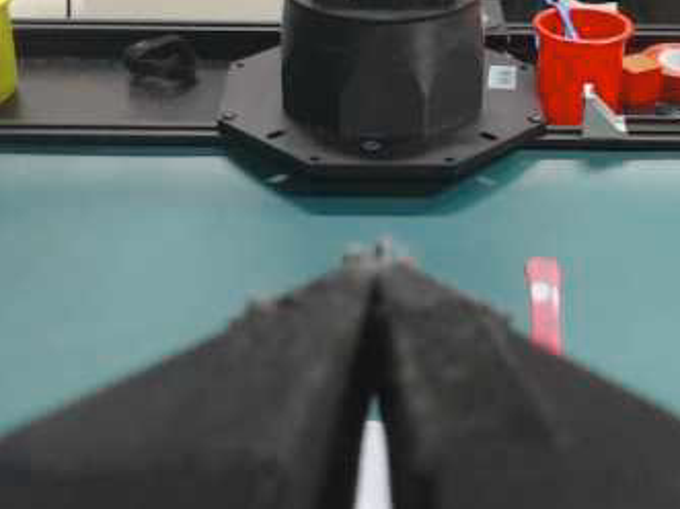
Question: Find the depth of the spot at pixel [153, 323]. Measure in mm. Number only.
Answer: 653

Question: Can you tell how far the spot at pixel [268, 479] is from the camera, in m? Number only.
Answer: 0.067

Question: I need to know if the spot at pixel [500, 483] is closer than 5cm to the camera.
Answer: no

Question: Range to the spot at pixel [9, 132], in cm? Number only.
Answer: 81.7

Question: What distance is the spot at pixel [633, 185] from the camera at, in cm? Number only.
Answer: 77.1

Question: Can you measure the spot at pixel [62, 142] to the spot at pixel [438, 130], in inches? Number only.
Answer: 9.2

